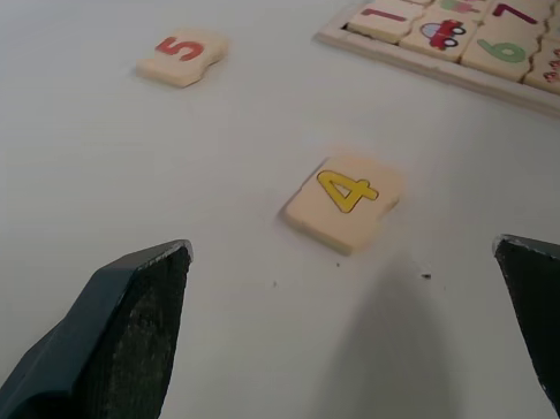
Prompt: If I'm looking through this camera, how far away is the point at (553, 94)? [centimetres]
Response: Its depth is about 17.7 cm.

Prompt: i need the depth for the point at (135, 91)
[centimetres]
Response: Close to 18.0 cm.

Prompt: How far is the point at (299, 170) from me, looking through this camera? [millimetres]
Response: 153 mm or so.

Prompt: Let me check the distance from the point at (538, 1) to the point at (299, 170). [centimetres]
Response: The distance is about 17.3 cm.

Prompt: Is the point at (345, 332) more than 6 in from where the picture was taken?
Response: no

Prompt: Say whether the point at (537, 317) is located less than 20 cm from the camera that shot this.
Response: yes

